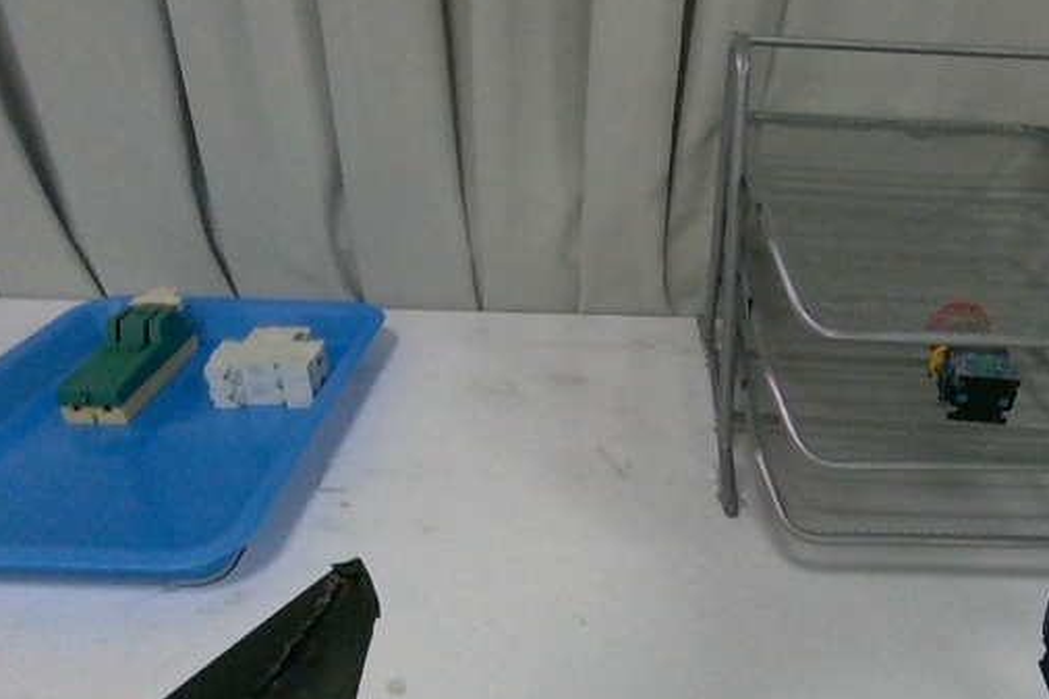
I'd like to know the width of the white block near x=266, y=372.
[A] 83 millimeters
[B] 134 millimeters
A
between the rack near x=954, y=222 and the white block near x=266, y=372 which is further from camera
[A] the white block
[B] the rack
B
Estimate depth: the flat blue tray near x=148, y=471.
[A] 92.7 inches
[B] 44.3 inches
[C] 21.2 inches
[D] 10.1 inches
C
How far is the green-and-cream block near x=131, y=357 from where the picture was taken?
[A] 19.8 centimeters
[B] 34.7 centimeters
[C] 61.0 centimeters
C
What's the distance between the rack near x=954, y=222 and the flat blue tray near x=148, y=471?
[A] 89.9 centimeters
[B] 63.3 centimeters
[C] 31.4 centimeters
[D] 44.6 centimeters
B
